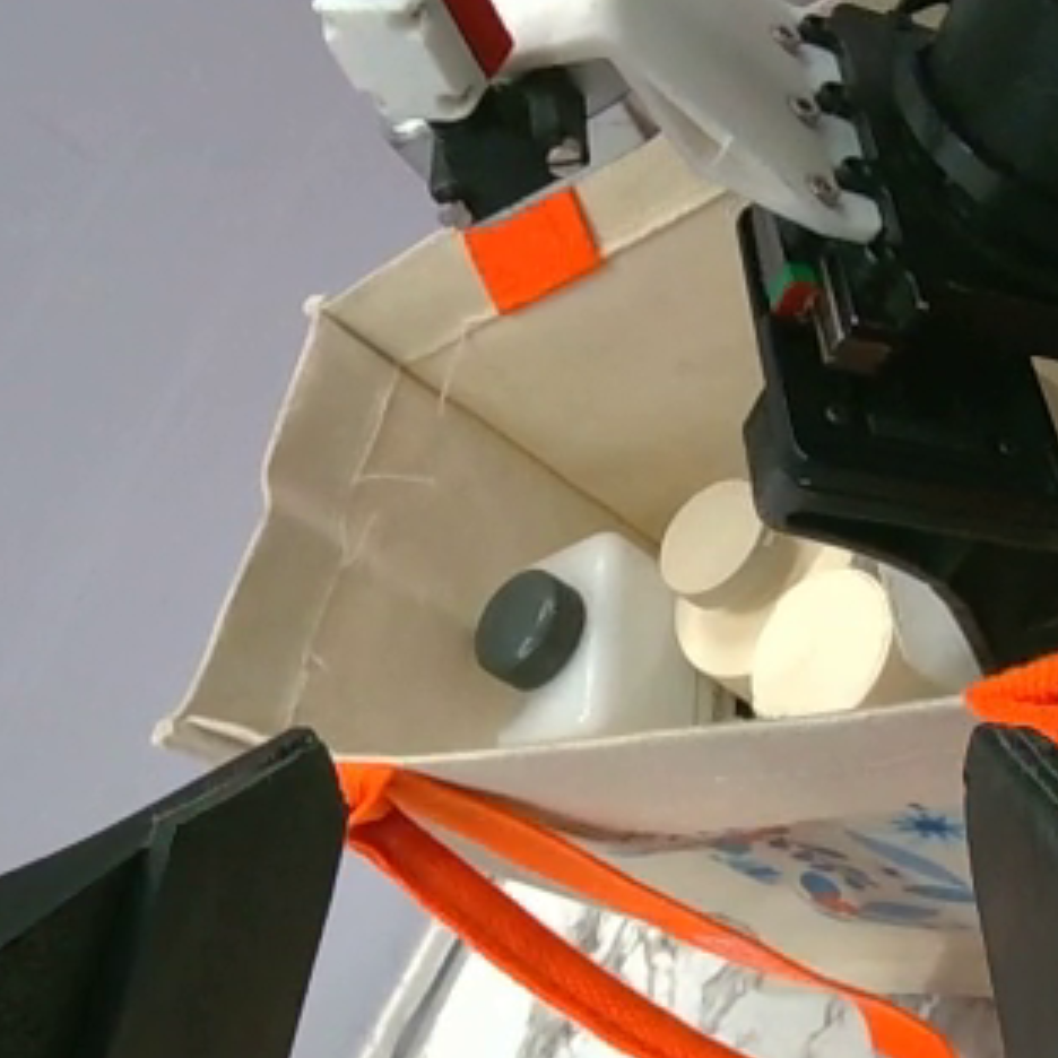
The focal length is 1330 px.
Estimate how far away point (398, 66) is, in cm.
18.2
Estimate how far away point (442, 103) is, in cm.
18.7
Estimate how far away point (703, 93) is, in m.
0.195
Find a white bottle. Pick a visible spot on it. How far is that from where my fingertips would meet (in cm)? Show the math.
Where the fingertips would meet: pixel (649, 756), depth: about 14.9 cm
White bottle: pixel (578, 632), depth: about 40.0 cm
Ahead = object depth - fingertip depth = 40.0 - 14.9 = 25.1 cm
Right of the fingertips: about -3.4 cm
Down from the fingertips: about -0.6 cm
Straight-line distance = sqrt(ahead^2 + right^2 + down^2) = sqrt(25.1^2 + (-3.4)^2 + (-0.6)^2) = 25.3 cm
